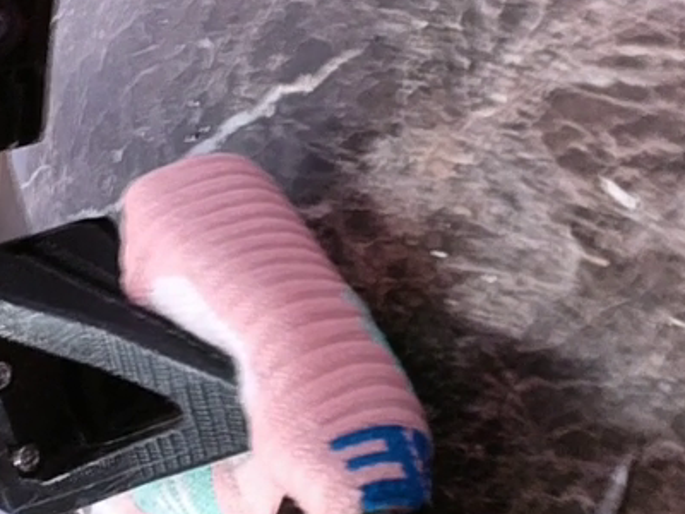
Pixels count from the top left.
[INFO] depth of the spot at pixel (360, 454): 8cm.
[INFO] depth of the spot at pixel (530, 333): 9cm.
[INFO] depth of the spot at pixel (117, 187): 26cm.
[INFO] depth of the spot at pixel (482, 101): 10cm.
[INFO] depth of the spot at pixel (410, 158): 11cm.
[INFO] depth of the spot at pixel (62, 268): 12cm.
